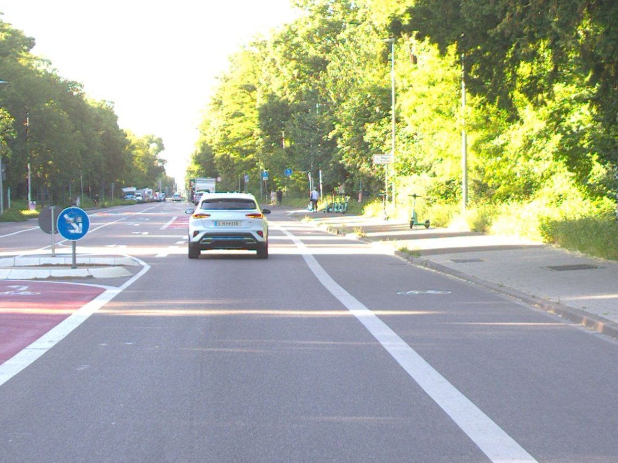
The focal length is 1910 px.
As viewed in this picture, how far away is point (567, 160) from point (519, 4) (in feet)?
72.1

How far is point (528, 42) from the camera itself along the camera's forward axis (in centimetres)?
2831

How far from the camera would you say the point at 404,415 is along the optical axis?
12.7m

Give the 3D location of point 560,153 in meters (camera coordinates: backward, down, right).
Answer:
(-48.02, -1.95, 6.34)

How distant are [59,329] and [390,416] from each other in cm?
853

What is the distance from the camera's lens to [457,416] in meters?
12.7

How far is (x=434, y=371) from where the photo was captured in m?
15.7

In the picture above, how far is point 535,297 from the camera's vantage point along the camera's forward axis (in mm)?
25699

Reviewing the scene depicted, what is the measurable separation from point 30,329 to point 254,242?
2174 centimetres

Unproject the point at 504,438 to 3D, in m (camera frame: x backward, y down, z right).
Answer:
(-11.53, 1.24, 1.18)

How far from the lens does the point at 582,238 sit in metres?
41.3

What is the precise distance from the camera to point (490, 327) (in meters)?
20.5

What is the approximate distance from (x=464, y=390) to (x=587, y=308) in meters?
8.04

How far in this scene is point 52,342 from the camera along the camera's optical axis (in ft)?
62.1

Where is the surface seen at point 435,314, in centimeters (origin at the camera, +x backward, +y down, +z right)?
(-2230, 96, 148)

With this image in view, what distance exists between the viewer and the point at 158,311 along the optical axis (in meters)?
23.5
